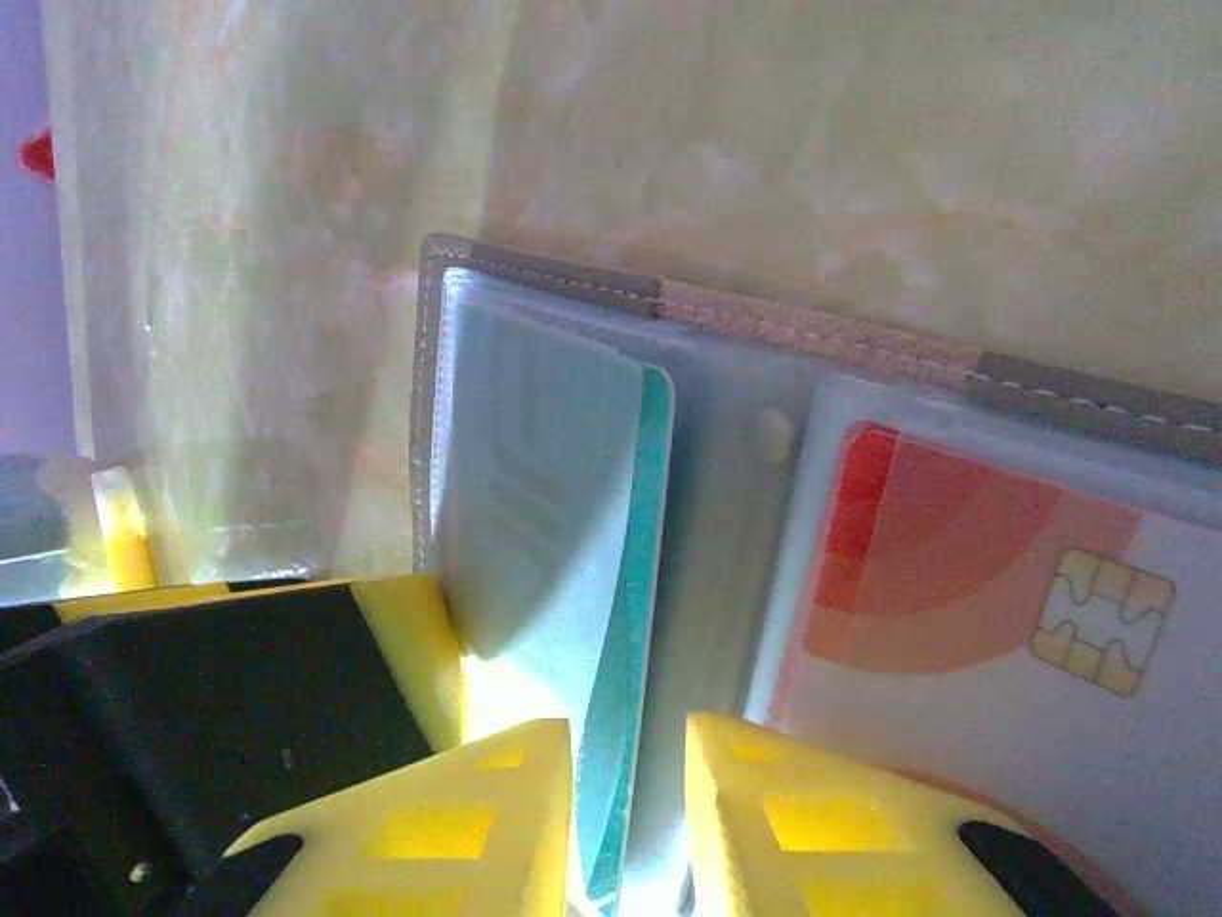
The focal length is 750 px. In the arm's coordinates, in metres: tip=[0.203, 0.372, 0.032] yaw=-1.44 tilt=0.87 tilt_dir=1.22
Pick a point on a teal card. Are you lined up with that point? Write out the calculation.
Teal card: at (650, 554)
Going straight down, the gripper lands at: (715, 712)
Error right in the image ≈ -0.008 m
Error up in the image ≈ 0.021 m
Image right, in the arm's axes = (cos(yaw), sin(yaw)) = (cos(-1.44), sin(-1.44)) = (0.130, -0.991)
Image up, in the arm's axes = (-sin(yaw), cos(yaw)) = (0.991, 0.130)
Move = error right · image right + error up · image up = -0.008 · (0.130, -0.991) + 0.021 · (0.991, 0.130) = (0.020, 0.011) m
Target = tip + move = (0.203, 0.372) + (0.020, 0.011) = (0.223, 0.383) m
Distance to move = √(0.020² + 0.011²) = 0.023 m
Lined up (within 0.02 m)? 0.023 ≥ 0.02, so no
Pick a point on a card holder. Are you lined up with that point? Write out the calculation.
Card holder: at (724, 554)
Going straight down, the gripper lands at: (715, 712)
Error right in the image ≈ 0.002 m
Error up in the image ≈ 0.022 m
Image right, in the arm's axes = (cos(yaw), sin(yaw)) = (cos(-1.44), sin(-1.44)) = (0.130, -0.991)
Image up, in the arm's axes = (-sin(yaw), cos(yaw)) = (0.991, 0.130)
Move = error right · image right + error up · image up = 0.002 · (0.130, -0.991) + 0.022 · (0.991, 0.130) = (0.022, 0.001) m
Target = tip + move = (0.203, 0.372) + (0.022, 0.001) = (0.225, 0.373) m
Distance to move = √(0.022² + 0.001²) = 0.022 m
Lined up (within 0.02 m)? 0.022 ≥ 0.02, so no
